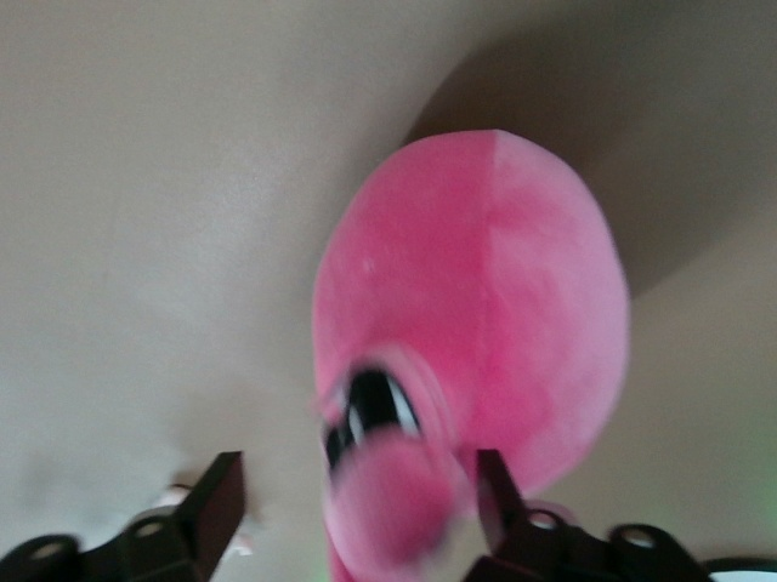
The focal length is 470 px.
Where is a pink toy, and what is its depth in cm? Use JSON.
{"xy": [470, 302], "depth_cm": 15.9}
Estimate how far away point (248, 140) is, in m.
0.26
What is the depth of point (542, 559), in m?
0.09
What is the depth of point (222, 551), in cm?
13.2
